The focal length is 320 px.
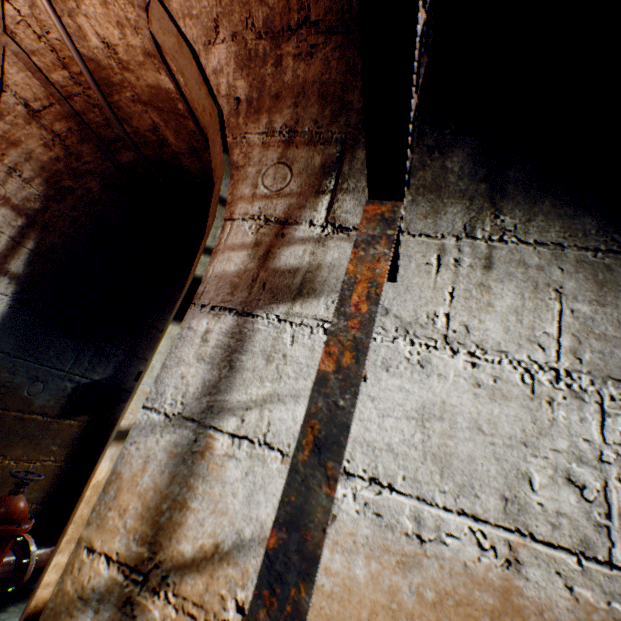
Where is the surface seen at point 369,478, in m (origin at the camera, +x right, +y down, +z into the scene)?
(0.13, 0.37, 0.71)

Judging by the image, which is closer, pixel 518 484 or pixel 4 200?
pixel 518 484

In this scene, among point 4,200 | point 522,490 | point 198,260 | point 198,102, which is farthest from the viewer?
point 4,200

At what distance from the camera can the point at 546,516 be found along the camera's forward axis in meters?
0.62

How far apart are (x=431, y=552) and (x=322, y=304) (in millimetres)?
605

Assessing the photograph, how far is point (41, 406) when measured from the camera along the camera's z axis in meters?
2.40

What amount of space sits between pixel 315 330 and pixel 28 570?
2.99 meters

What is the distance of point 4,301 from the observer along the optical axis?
207 centimetres

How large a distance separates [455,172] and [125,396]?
11.1 feet

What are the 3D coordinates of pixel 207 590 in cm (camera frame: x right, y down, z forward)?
(-22, 59, 67)

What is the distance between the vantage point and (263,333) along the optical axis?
915 mm

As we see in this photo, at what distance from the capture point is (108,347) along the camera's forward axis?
286 centimetres

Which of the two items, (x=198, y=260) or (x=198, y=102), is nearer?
(x=198, y=260)

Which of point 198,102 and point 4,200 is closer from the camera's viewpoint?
point 198,102

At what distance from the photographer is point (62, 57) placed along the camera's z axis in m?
1.63

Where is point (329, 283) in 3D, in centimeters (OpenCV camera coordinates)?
(6, -8, 94)

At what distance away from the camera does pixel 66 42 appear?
139 centimetres

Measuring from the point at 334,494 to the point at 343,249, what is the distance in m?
0.70

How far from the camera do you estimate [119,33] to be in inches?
57.7

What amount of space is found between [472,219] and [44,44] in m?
2.18

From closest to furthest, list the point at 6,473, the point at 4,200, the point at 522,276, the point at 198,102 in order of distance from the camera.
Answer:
the point at 522,276
the point at 198,102
the point at 4,200
the point at 6,473

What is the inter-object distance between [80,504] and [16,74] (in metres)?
2.14

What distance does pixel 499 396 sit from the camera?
0.73 m
